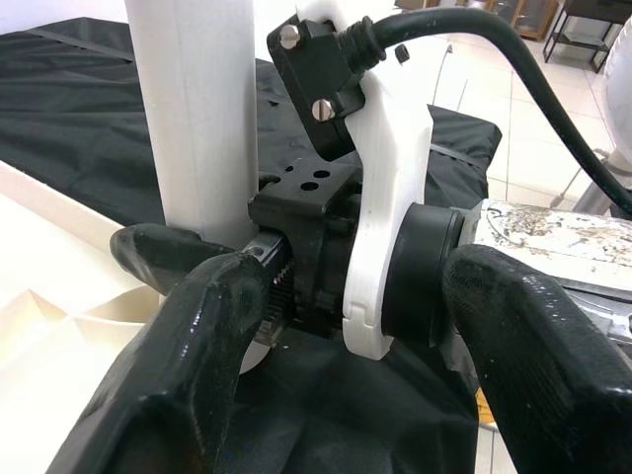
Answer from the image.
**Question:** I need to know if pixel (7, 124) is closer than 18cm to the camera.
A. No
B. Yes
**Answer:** A

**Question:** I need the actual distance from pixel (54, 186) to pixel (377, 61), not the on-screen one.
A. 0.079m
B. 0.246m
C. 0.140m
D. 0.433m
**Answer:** B

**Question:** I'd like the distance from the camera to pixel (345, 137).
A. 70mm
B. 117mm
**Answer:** B

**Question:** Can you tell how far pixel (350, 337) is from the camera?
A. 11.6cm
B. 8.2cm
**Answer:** A

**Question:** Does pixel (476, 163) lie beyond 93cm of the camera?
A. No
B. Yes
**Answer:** A

